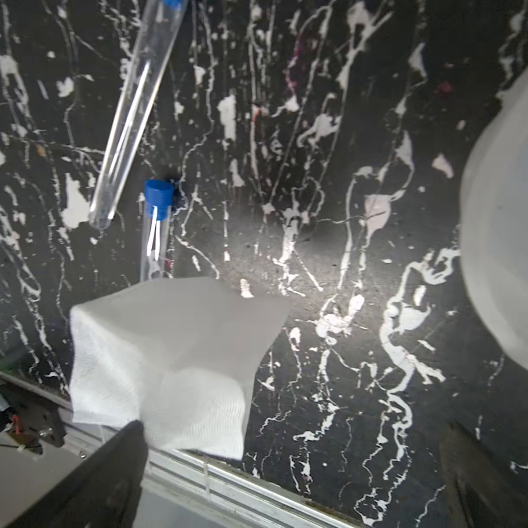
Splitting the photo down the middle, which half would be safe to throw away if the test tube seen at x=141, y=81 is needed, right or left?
right

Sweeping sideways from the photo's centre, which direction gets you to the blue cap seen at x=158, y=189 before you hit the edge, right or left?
left

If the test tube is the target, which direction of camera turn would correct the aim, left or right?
left

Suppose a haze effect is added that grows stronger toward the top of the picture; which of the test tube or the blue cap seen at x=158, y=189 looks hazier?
the test tube

